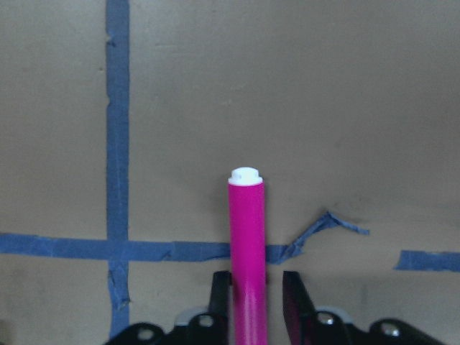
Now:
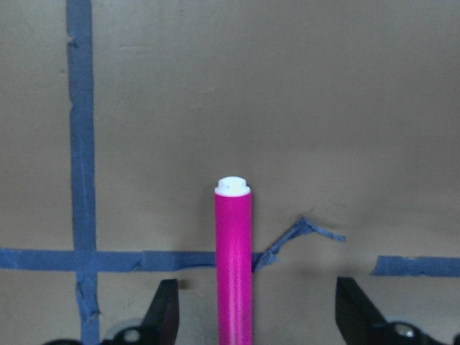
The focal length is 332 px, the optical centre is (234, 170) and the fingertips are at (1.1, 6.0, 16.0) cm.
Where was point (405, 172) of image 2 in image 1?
[428, 169]
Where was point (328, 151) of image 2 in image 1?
[353, 146]
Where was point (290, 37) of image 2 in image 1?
[318, 36]
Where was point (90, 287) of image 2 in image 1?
[121, 275]
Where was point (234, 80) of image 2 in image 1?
[263, 77]
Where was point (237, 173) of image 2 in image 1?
[262, 166]
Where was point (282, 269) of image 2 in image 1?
[306, 262]
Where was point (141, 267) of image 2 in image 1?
[170, 257]
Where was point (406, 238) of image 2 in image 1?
[429, 233]
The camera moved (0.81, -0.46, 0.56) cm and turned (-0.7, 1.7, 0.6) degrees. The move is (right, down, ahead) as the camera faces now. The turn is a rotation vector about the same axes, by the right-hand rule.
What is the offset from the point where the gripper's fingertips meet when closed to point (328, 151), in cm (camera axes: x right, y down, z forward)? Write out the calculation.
Same point in image 1: (353, 146)
Lens distortion: small
Without the rotation = (353, 146) rotated by (0.7, -1.7, -0.6) degrees = (342, 141)
Shift in x = 342 - 328 = 14 px
Pixels from centre = 342 - 234 = 108 px
Depth = (focal length * move right - pixels from centre * move ahead) / shift = (332 * 0.81 - 108 * 0.56) / 14 = (268.92 - 60.48) / 14 = 208.44 / 14 = 14.9 cm
Right of the camera = (x - centre x) * depth / focal length = (328 - 234) * 14.9 / 332 = 4.2 cm
Down from the camera = (y - centre y) * depth / focal length = (151 - 170) * 14.9 / 332 = -0.9 cm
Offset = (right, down, depth) - fingertips = (4.2, -0.9, 14.9) - (1.1, 6.0, 16.0) = (3.1, -6.9, -1.1) cm
Between the fingers? no
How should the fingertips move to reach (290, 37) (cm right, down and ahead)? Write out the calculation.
Same point in image 1: (318, 36)
Lens distortion: small
Without the rotation = (318, 36) rotated by (0.7, -1.7, -0.6) degrees = (307, 31)
Shift in x = 307 - 290 = 17 px
Pixels from centre = 307 - 234 = 73 px
Depth = (focal length * move right - pixels from centre * move ahead) / shift = (332 * 0.81 - 73 * 0.56) / 17 = (268.92 - 40.88) / 17 = 228.04 / 17 = 13.4 cm
Right of the camera = (x - centre x) * depth / focal length = (290 - 234) * 13.4 / 332 = 2.3 cm
Down from the camera = (y - centre y) * depth / focal length = (37 - 170) * 13.4 / 332 = -5.4 cm
Offset = (right, down, depth) - fingertips = (2.3, -5.4, 13.4) - (1.1, 6.0, 16.0) = (1.2, -11.4, -2.6) cm
Between the fingers? no
